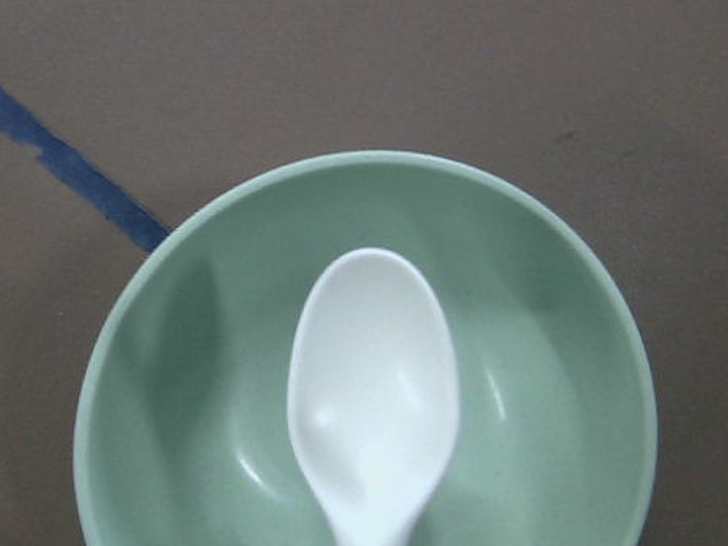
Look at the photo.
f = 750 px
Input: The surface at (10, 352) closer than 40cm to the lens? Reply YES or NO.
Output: YES
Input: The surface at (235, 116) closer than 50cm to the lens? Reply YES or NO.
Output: YES
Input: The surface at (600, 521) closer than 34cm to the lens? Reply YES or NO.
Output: YES
